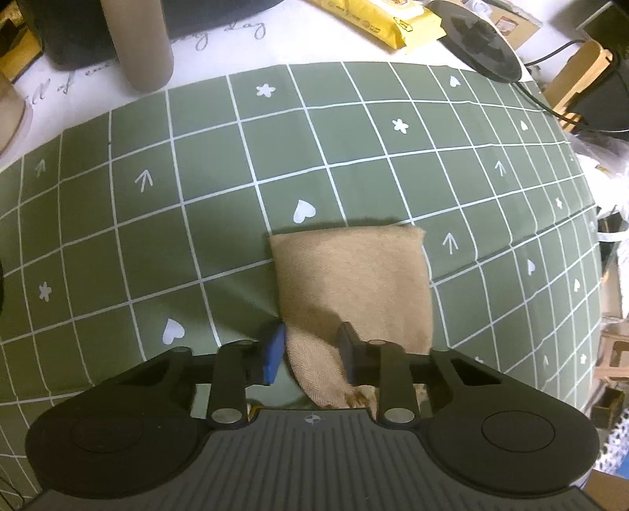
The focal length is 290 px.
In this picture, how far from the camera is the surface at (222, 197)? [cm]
17 centimetres
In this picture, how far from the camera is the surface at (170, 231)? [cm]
16 centimetres
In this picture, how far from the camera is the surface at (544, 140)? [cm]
25 centimetres
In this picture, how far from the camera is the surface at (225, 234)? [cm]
17 centimetres
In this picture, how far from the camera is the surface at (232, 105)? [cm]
18 centimetres
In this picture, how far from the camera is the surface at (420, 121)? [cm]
21 centimetres
